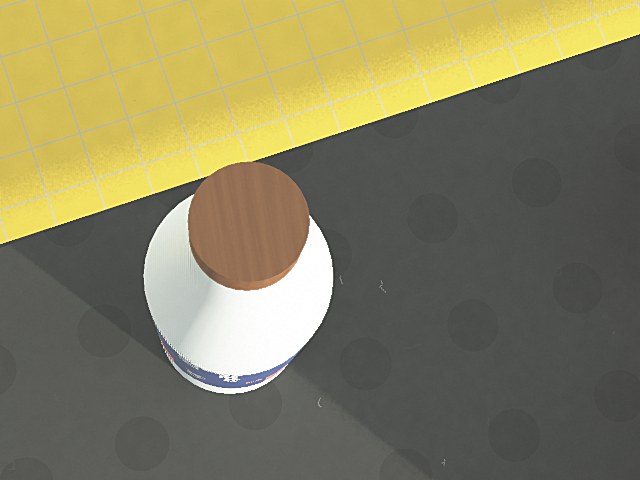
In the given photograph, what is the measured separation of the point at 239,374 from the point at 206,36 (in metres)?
1.120

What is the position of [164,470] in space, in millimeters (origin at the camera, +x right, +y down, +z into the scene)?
(-64, 95, 524)

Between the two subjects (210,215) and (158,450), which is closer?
(210,215)

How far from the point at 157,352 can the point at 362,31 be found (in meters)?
1.030

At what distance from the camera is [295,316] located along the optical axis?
0.380 metres

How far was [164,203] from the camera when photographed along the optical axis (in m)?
0.543

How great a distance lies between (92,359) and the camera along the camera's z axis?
1.737 ft

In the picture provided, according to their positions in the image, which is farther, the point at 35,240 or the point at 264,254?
the point at 35,240

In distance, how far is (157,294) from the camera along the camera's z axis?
388mm

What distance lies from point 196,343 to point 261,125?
110.7cm

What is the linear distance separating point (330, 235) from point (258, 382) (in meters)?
0.090

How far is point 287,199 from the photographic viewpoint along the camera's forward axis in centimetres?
31.2

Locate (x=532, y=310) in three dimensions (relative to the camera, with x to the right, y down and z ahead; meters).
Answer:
(0.092, 0.031, 0.550)

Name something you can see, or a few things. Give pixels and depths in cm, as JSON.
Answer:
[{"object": "bottle", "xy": [238, 278], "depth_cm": 30.8}]

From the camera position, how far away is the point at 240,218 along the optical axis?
1.019 feet

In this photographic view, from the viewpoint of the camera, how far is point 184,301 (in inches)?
14.64

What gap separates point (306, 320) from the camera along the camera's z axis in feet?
1.277
